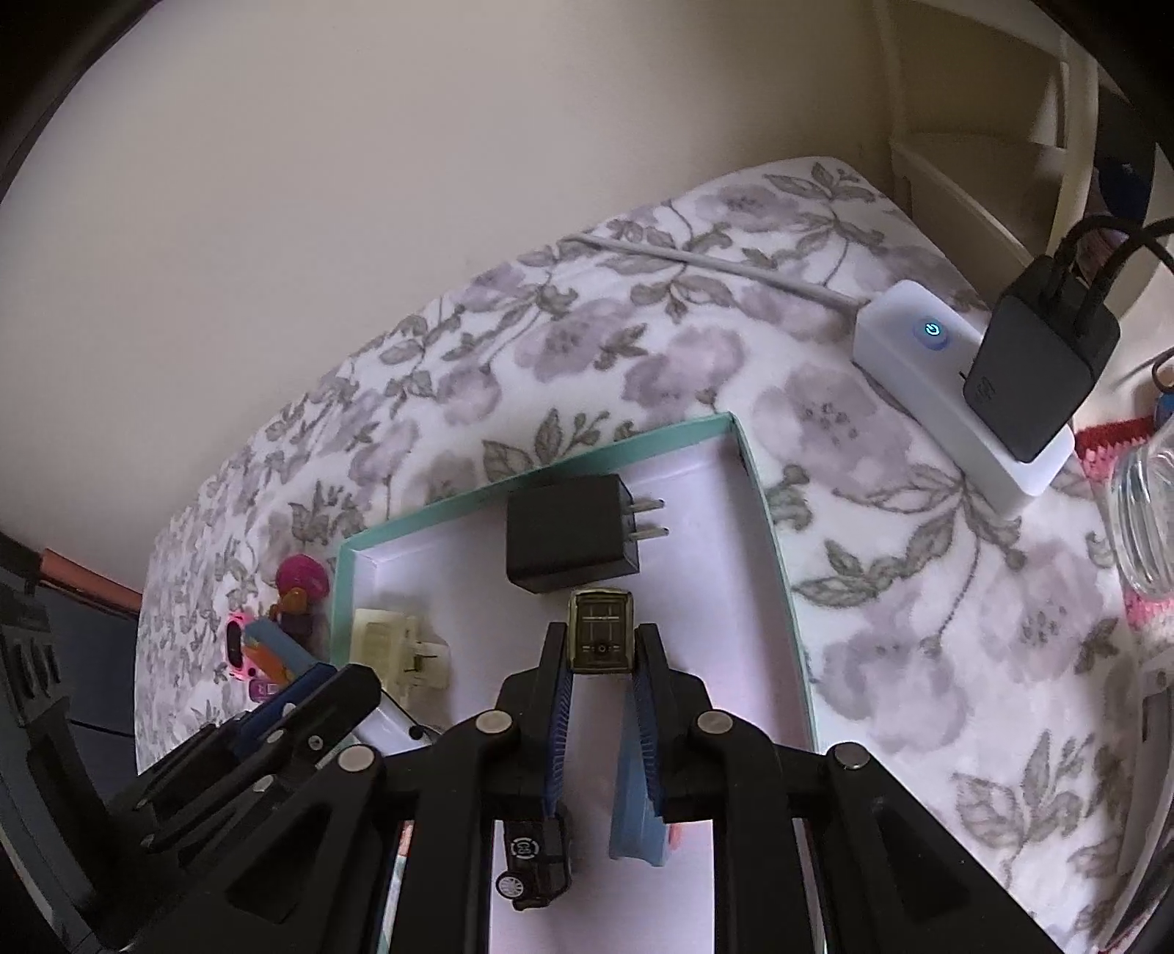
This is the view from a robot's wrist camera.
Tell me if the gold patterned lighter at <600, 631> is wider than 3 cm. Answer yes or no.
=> no
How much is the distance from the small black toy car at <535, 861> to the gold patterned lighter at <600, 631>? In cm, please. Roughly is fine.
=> 11 cm
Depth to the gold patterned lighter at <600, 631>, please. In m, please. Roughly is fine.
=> 0.12 m
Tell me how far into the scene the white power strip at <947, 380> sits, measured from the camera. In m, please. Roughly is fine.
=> 0.14 m
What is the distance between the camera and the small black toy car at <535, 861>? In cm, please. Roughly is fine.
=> 14 cm
